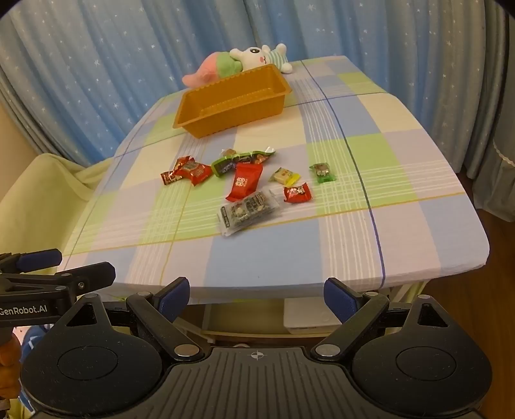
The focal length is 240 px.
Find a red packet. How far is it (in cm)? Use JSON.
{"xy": [244, 185], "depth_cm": 35.9}
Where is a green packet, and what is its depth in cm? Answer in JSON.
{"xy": [240, 158], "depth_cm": 40.1}
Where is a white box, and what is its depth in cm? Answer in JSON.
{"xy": [309, 314], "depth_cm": 68.1}
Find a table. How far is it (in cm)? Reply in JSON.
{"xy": [354, 242], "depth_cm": 27.9}
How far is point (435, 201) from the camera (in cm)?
27.3
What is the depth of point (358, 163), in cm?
35.6
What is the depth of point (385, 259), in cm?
25.2
